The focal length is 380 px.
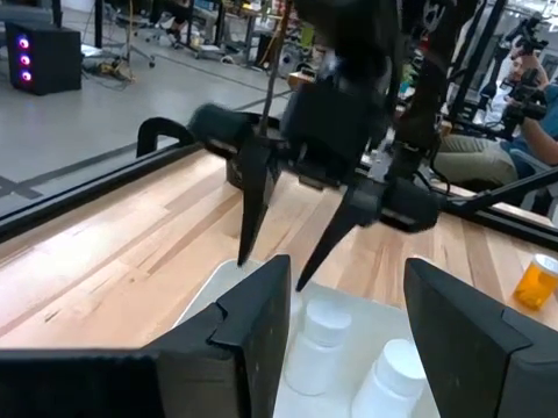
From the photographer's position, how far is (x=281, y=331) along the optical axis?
0.094 metres

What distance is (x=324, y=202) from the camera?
62.7 centimetres

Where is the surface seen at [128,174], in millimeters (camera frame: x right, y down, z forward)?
(-207, -47, 547)

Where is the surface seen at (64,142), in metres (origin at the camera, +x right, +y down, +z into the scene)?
(-1.463, -0.458, 2.744)

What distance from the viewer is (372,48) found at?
0.257m

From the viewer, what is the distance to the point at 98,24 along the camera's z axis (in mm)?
4473

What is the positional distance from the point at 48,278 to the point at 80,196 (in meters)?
0.138

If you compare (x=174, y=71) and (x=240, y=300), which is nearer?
(x=240, y=300)

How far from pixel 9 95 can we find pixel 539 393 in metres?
4.009

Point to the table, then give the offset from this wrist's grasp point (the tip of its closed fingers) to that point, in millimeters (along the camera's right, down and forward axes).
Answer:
(467,258), offset (274, 58, 453)

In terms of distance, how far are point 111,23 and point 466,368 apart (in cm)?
591.4

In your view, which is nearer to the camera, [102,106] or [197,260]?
[197,260]

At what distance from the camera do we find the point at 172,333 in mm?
66

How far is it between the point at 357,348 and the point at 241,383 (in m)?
0.280

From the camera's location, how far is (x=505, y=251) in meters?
0.607

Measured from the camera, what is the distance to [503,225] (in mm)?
668

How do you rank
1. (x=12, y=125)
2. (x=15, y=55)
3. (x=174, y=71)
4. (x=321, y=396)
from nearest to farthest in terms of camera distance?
1. (x=321, y=396)
2. (x=12, y=125)
3. (x=15, y=55)
4. (x=174, y=71)

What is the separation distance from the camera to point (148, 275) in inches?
15.67
